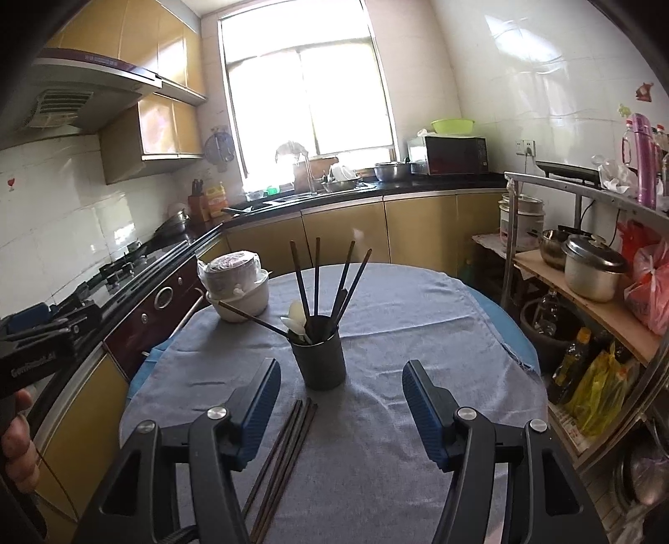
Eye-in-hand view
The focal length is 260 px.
Prompt: How far from the camera would you say the black utensil cup near (x=319, y=360) is? Answer in m.
Response: 0.37

Prompt: Find the difference in distance from the camera, the point at (x=187, y=98) versus the white spoon near (x=296, y=318). Answer in m.
Response: 0.70

Prompt: For my depth test, please say which of the point at (x=249, y=131) and the point at (x=189, y=372) is the farther object.
Response: point at (x=249, y=131)

Prompt: How far is the point at (x=336, y=211) from where the picture was taken? Answer in m.
Response: 1.26

Prompt: Quick check: how far is the white spoon near (x=296, y=318) from the black utensil cup near (x=319, y=360)? Answer in m.
Response: 0.07

